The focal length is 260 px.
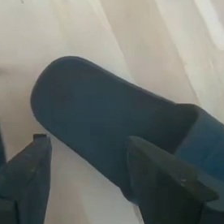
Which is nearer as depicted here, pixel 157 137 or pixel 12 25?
pixel 157 137

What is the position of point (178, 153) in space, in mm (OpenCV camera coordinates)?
(49, 31, 212)

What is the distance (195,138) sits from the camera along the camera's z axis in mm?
214

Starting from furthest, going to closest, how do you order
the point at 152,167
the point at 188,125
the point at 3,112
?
the point at 3,112 → the point at 188,125 → the point at 152,167

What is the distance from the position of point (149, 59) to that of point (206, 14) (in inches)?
2.65

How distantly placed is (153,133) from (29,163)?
0.17 meters

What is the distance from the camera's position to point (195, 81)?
26.7cm

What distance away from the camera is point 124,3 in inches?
10.54

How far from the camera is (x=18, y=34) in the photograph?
264 mm

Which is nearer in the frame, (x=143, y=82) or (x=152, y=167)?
(x=152, y=167)

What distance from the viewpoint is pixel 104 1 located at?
0.877ft

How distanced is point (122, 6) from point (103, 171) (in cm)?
16.2

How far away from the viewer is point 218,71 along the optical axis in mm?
267

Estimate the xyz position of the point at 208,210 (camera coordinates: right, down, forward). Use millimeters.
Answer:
(20, 21, 61)

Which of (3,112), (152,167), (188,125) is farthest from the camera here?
(3,112)

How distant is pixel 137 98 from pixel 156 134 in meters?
0.04

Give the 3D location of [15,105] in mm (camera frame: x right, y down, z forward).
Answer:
(-101, -7, 262)

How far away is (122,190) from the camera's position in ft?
0.82

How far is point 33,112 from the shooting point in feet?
0.79

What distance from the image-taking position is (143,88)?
24.6 cm

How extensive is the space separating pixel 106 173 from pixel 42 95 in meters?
0.09

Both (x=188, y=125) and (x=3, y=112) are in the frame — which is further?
(x=3, y=112)
